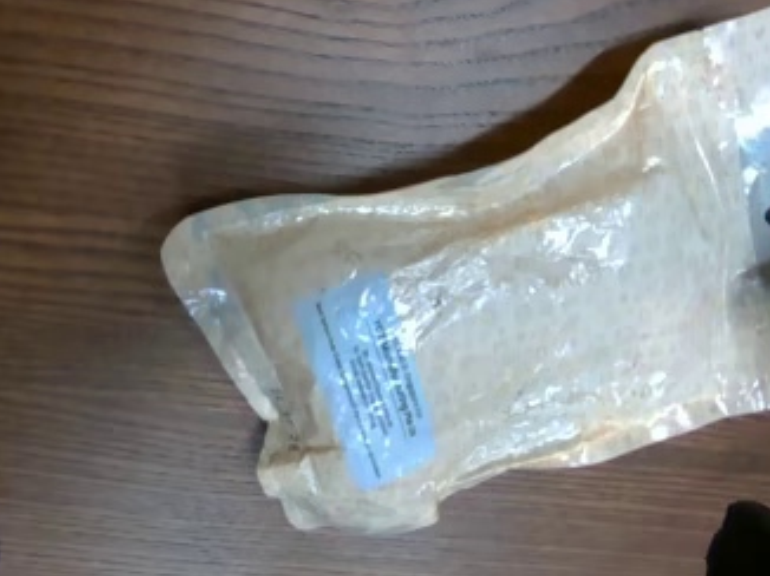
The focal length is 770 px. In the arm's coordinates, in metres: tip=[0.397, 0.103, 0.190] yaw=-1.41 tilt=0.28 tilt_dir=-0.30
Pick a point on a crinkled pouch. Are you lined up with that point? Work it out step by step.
Crinkled pouch: at (494, 319)
Going straight down, the gripper lands at: (276, 260)
Gap right in the picture ≈ 0.076 m
Gap up in the picture ≈ -0.021 m
Picture right, in the arm's axes = (cos(yaw), sin(yaw)) = (cos(-1.41), sin(-1.41)) = (0.160, -0.987)
Picture up, in the arm's axes = (-sin(yaw), cos(yaw)) = (0.987, 0.160)
Move = gap right × picture right + gap up × picture up = 0.076 × (0.160, -0.987) + (-0.021) × (0.987, 0.160) = (-0.009, -0.078) m
Target = tip + move = (0.397, 0.103) + (-0.009, -0.078) = (0.388, 0.025) m
Length of the move = √((-0.009)² + (-0.078)²) = 0.079 m
Lined up (within 0.02 m)? 0.079 ≥ 0.02, so no
